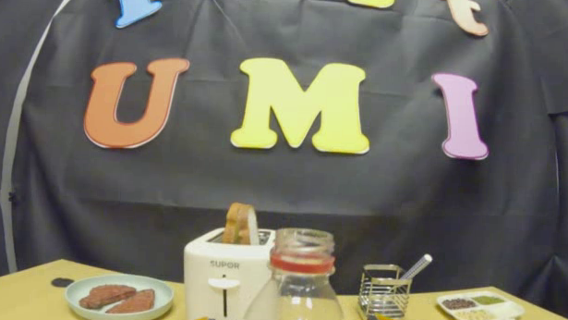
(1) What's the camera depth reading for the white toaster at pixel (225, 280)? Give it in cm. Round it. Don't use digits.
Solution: thirty-two centimetres
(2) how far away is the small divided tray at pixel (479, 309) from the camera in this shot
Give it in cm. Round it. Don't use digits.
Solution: forty-one centimetres
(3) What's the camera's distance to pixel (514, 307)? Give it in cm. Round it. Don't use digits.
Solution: thirty-eight centimetres
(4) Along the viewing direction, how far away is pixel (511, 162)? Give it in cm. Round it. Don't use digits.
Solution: seventy-four centimetres
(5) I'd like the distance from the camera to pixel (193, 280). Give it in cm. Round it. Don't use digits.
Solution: thirty-three centimetres
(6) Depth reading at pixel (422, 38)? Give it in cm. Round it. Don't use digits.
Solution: eighty-three centimetres
